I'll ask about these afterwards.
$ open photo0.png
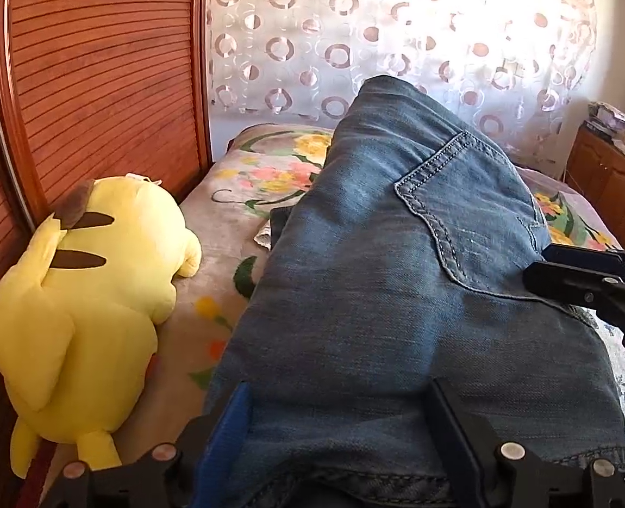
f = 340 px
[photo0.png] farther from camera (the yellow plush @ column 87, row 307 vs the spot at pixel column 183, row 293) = The spot at pixel column 183, row 293
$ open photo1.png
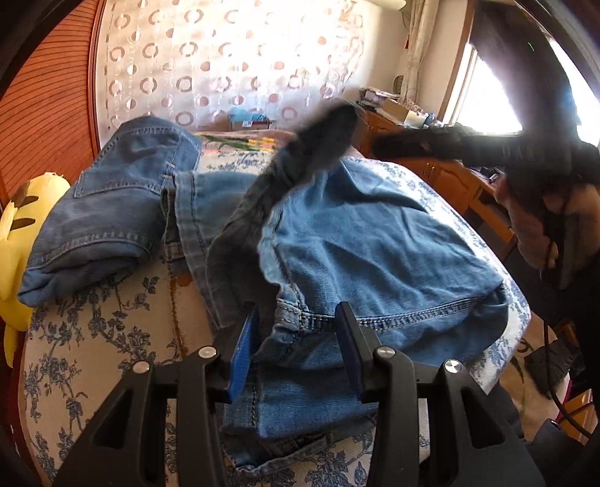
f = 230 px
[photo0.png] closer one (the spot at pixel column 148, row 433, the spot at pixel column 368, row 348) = The spot at pixel column 368, row 348
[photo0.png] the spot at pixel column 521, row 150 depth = 1.728m
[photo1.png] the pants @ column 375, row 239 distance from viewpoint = 0.192m
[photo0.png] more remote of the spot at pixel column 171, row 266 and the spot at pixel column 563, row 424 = The spot at pixel column 171, row 266
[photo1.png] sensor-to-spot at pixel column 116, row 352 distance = 0.119m
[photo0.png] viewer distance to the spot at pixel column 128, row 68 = 0.583m
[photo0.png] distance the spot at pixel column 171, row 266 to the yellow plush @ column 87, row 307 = 0.145m
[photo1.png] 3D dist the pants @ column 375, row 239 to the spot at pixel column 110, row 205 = 0.240m
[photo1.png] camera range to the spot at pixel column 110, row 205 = 0.153m
